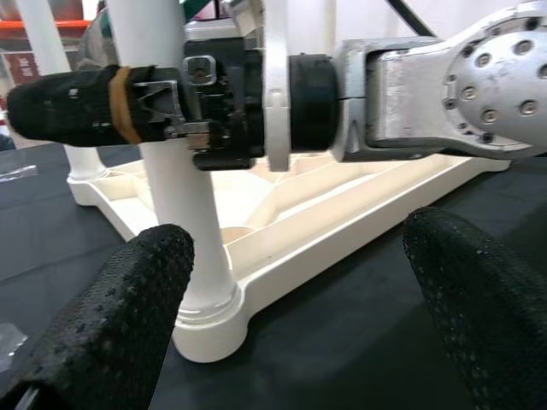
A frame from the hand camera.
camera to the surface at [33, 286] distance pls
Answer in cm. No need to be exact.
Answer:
31 centimeters.
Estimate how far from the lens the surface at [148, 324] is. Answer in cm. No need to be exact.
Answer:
7 centimeters.
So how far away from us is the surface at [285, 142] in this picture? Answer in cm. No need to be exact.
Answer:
16 centimeters.
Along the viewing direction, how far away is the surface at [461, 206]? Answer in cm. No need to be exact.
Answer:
40 centimeters.
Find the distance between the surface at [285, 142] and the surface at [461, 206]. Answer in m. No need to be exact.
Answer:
0.32 meters.
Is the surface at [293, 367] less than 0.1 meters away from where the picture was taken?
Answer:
No.
